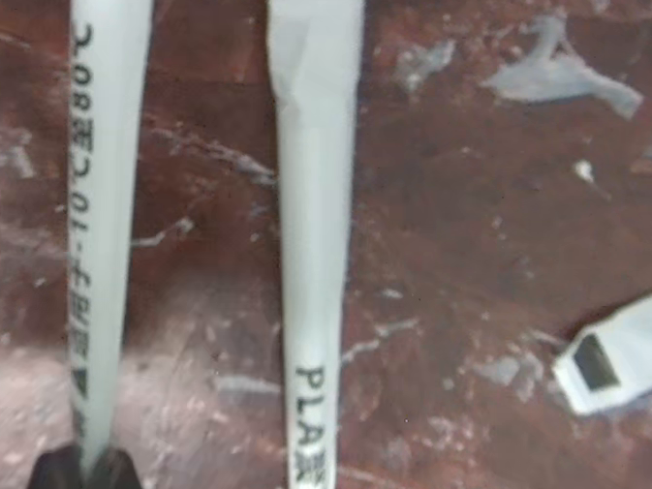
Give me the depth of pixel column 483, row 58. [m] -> Roughly 0.122 m.
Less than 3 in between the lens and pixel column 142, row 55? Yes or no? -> No.
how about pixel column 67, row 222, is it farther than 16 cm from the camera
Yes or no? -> No.
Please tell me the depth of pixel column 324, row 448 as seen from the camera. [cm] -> Roughly 13.7 cm.
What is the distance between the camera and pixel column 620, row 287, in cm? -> I'd estimate 14.7 cm.
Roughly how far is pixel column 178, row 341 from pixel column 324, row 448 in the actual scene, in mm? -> 33 mm or so.
